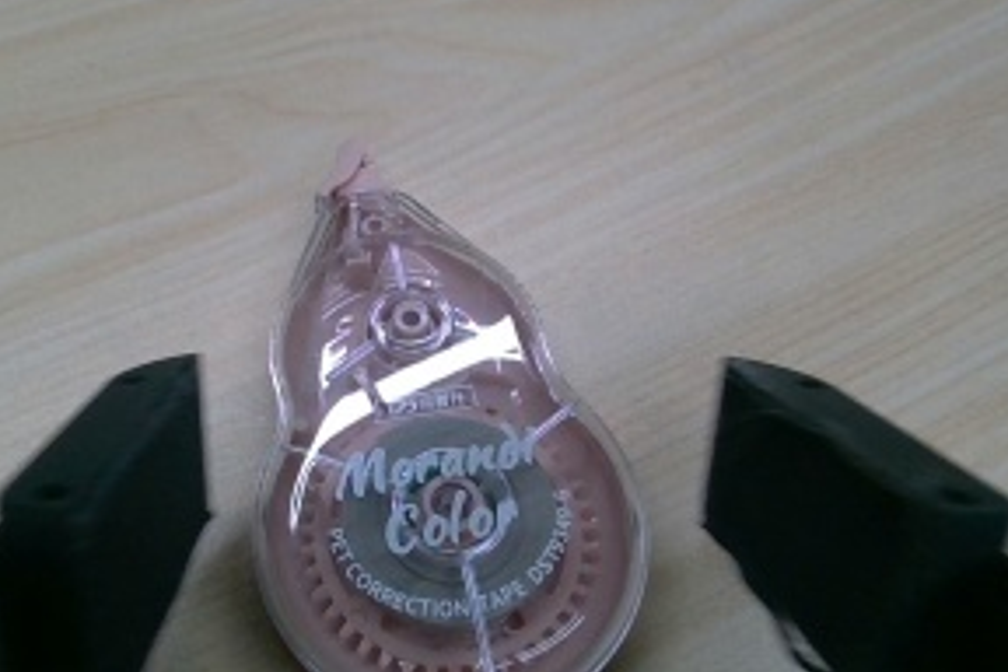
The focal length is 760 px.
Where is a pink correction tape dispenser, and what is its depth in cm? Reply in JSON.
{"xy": [449, 540], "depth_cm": 8.0}
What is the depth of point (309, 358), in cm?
9.7
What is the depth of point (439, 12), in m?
0.169
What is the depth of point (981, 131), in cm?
15.2
